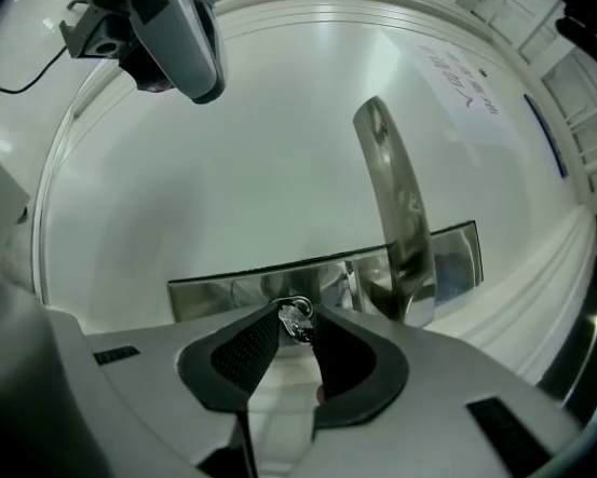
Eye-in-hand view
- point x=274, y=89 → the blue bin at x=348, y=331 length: not in this picture
